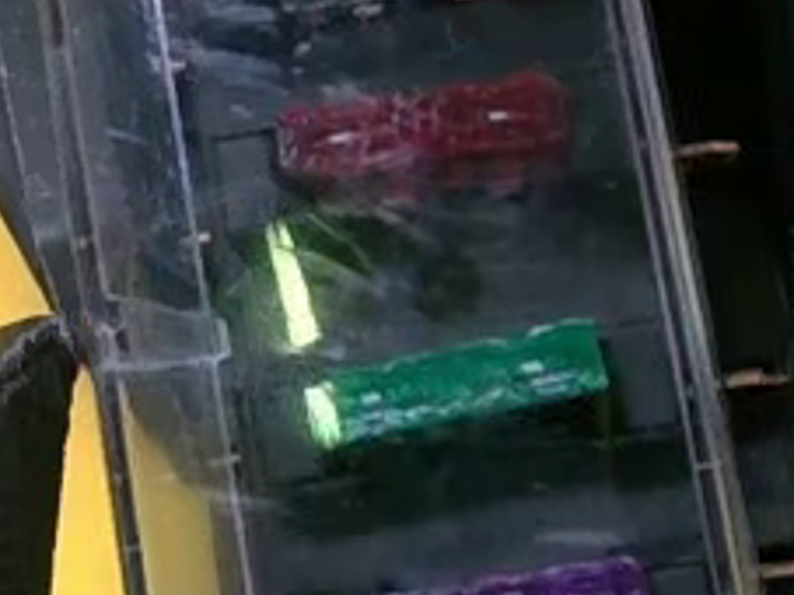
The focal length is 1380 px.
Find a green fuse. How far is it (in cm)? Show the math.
Pixel: (505, 376)
Opposite edges: (308, 418), (598, 353)
Span in the image = sqrt((598 - 308)^2 + (418 - 353)^2) = 297 px
Physical span ≈ 2.1 cm
Depth = focal length * physical span / span in the image = 1380 * 2.1 / 297 = 9.8 cm
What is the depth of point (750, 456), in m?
0.102
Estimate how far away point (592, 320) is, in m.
0.096
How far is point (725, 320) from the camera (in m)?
0.104
